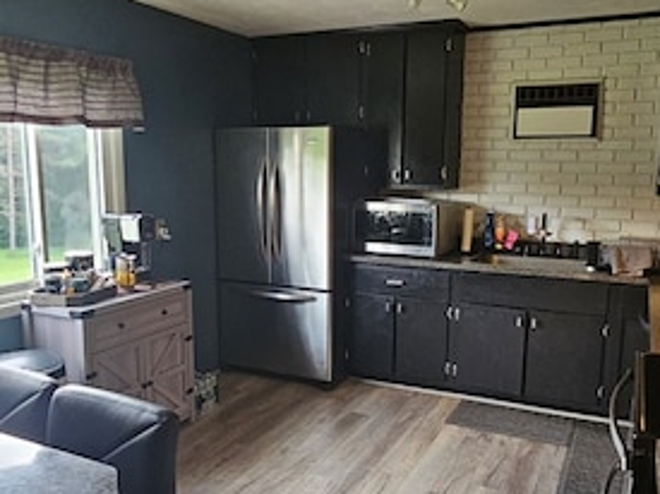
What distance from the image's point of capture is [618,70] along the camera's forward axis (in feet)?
12.1

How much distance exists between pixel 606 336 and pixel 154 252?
2599mm

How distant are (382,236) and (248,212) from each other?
87 centimetres

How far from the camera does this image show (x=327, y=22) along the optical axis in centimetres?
390

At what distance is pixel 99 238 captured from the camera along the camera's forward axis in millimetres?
3393

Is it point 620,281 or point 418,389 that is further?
point 418,389

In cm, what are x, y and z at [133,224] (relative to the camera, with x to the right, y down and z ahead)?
(-101, -12, 320)

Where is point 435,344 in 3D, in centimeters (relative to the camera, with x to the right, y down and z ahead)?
(66, 61, 385)

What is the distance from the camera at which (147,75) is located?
3.50m

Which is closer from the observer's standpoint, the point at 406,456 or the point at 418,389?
the point at 406,456

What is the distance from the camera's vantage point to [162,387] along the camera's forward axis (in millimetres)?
3225

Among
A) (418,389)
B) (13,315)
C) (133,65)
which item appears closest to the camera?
(13,315)

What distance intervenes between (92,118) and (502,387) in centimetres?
273

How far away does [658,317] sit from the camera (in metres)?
2.58

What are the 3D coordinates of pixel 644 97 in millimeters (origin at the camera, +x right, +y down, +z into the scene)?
(1833, -872, 3657)

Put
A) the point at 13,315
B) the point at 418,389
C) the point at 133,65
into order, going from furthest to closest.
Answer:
the point at 418,389, the point at 133,65, the point at 13,315

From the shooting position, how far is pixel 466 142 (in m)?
4.19

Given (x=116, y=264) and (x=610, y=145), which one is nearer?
(x=116, y=264)

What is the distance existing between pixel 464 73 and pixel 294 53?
3.74ft

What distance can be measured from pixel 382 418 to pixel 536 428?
0.86 m

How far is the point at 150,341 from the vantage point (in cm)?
313

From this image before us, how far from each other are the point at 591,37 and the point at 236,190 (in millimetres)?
2346

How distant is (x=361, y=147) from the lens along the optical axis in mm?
3984
